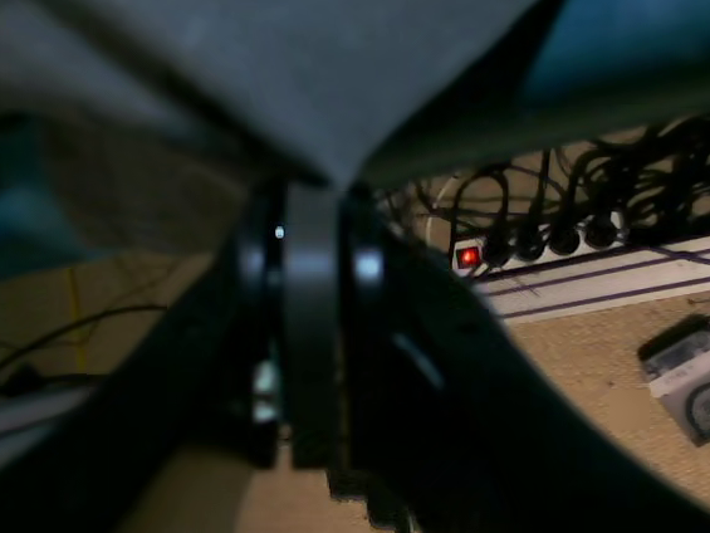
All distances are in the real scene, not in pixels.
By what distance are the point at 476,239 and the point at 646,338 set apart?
0.233 metres

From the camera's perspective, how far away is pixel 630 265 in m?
0.792

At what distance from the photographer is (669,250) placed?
773mm

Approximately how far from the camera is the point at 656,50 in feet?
0.497

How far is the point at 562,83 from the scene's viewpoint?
0.527 feet

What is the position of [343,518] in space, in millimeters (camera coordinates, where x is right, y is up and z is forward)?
(-19, -386, 1073)

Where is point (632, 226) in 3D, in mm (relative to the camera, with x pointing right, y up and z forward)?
(319, 47, 804)

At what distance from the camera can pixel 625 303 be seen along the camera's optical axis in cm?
79.2

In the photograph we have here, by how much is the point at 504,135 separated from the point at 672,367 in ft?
2.350

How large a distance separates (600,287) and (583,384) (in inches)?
5.73

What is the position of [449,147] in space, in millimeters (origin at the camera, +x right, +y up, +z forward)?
(24, 31, 178)

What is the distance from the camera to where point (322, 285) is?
0.304ft

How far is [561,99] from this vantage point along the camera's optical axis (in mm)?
162

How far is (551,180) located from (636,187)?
95 mm

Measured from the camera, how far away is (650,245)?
0.789m

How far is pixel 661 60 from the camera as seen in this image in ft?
0.499
